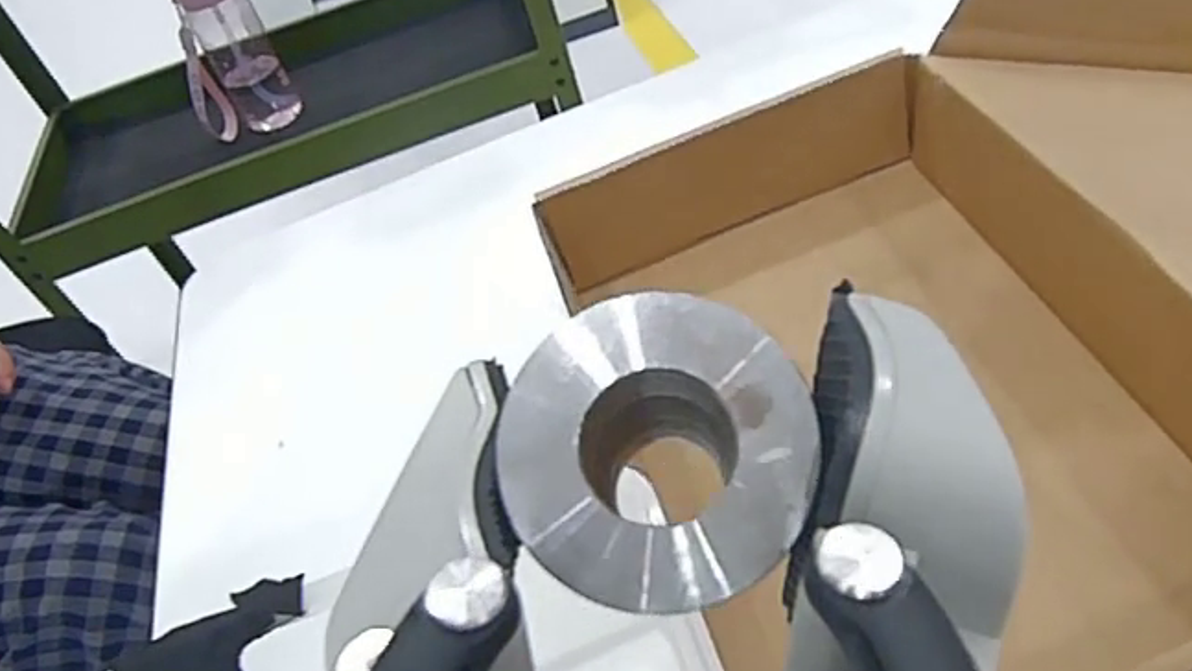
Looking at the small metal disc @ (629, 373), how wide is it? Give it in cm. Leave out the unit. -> 3.9
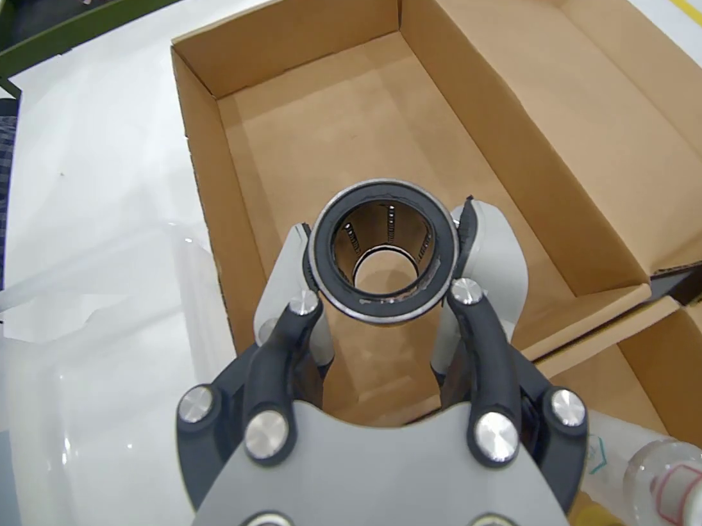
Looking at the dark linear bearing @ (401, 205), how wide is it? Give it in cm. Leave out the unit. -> 5.1
